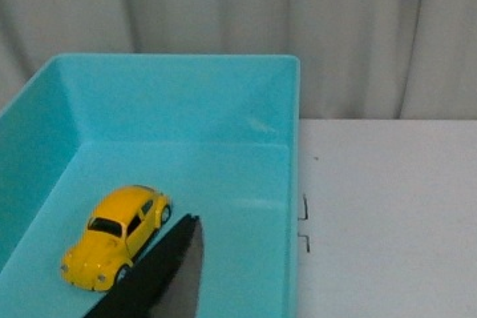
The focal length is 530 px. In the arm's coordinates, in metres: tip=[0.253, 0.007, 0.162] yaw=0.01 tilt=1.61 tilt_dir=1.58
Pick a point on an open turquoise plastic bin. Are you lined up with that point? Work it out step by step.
Open turquoise plastic bin: pixel (270, 79)
Going straight down, the gripper lands: below the picture
Offset right in the picture ≈ -0.027 m
Offset up in the picture ≈ 0.392 m
Picture right, in the arm's axes = (cos(yaw), sin(yaw)) = (cos(0.01), sin(0.01)) = (1.000, 0.010)
Picture up, in the arm's axes = (-sin(yaw), cos(yaw)) = (-0.010, 1.000)
Move = offset right * picture right + offset up * picture up = -0.027 * (1.000, 0.010) + 0.392 * (-0.010, 1.000) = (-0.031, 0.392) m
Target = tip + move = (0.253, 0.007) + (-0.031, 0.392) = (0.222, 0.399) m
Length of the move = sqrt((-0.031)^2 + 0.392^2) = 0.393 m
Lined up (within 0.02 m)? 0.393 >= 0.02, so no
